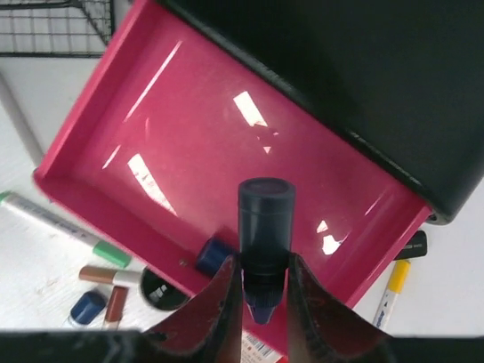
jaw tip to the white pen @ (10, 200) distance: 282 mm.
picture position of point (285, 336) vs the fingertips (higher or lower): Lower.
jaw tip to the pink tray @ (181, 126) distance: 103 mm.
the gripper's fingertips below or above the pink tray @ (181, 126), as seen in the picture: Below.
